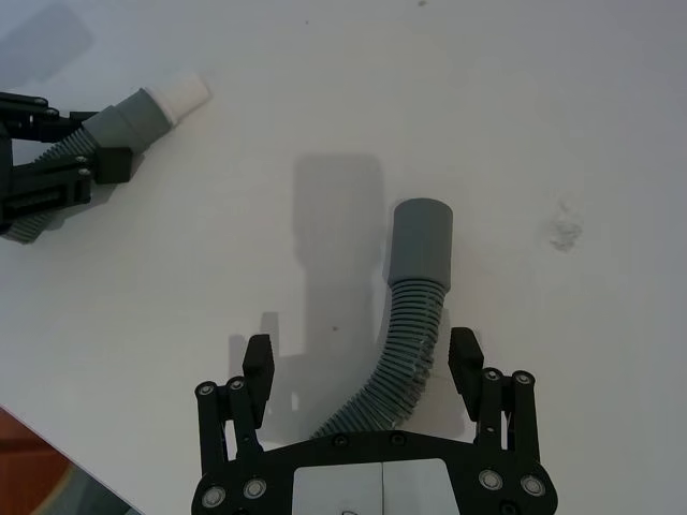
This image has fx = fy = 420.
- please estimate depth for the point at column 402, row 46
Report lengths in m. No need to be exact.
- Approx. 0.26 m
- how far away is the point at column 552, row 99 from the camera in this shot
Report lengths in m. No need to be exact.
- Approx. 0.24 m
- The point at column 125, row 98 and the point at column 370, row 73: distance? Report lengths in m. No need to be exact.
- Approx. 0.15 m
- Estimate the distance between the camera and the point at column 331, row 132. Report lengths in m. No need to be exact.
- Approx. 0.24 m
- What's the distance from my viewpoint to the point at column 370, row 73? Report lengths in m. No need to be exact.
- Approx. 0.25 m
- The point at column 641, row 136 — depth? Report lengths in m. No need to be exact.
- Approx. 0.24 m
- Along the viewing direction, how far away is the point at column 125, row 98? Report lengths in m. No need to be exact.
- Approx. 0.26 m
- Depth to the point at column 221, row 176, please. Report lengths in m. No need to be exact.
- Approx. 0.24 m
